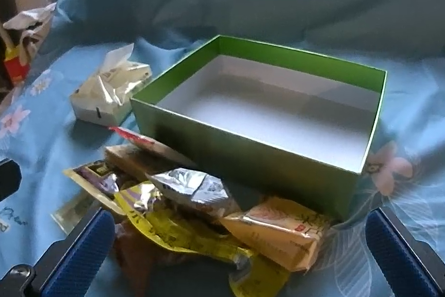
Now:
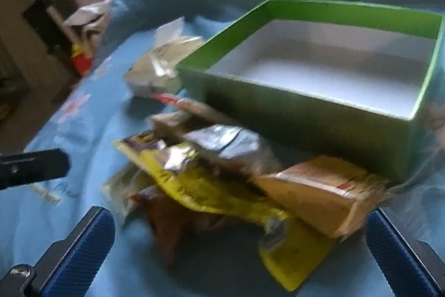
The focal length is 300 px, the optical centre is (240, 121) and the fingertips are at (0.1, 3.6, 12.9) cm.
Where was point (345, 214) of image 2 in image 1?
[304, 252]
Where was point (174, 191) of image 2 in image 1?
[147, 232]
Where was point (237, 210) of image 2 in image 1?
[206, 249]
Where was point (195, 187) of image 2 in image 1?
[166, 229]
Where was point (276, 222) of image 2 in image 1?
[243, 259]
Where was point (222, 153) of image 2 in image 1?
[194, 198]
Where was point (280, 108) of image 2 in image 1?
[232, 150]
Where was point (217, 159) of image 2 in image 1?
[187, 202]
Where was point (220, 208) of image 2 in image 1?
[190, 248]
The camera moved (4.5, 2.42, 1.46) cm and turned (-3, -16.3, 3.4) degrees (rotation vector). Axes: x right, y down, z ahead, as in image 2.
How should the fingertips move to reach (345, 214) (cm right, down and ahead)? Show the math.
Match in image 1: (304, 252)
Lens distortion: significant, but it mostly cancels in the depth
Without the rotation = (304, 252) rotated by (3, 16.3, -3.4) degrees = (407, 240)
Shift in x = 407 - 345 = 62 px
Pixels from centre = 407 - 240 = 167 px
Depth = (focal length × move right - pixels from centre × move ahead) / shift = (300 × 4.5 - 167 × 1.46) / 62 = (1350 - 243.82) / 62 = 1106.18 / 62 = 17.8 cm
Right of the camera ≈ 6.8 cm
Down from the camera ≈ 6.0 cm
From the fingertips = (right, down, depth) - fingertips = (6.8, 6.0, 17.8) - (0.1, 3.6, 12.9) = (6.7, 2.4, 4.9) cm
Would the fingertips close on that exact spot? no
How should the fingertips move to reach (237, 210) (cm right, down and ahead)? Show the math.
Match in image 1: (206, 249)
Lens distortion: significant, but it mostly cancels in the depth
Without the rotation = (206, 249) rotated by (3, 16.3, -3.4) degrees = (299, 231)
Shift in x = 299 - 237 = 62 px
Pixels from centre = 299 - 240 = 59 px
Depth = (focal length × move right - pixels from centre × move ahead) / shift = (300 × 4.5 - 59 × 1.46) / 62 = (1350 - 86.14) / 62 = 1263.86 / 62 = 20.4 cm
Right of the camera ≈ -0.2 cm
Down from the camera ≈ 6.2 cm
From the fingertips = (right, down, depth) - fingertips = (-0.2, 6.2, 20.4) - (0.1, 3.6, 12.9) = (-0.3, 2.6, 7.5) cm
Would the fingertips close on that exact spot? no
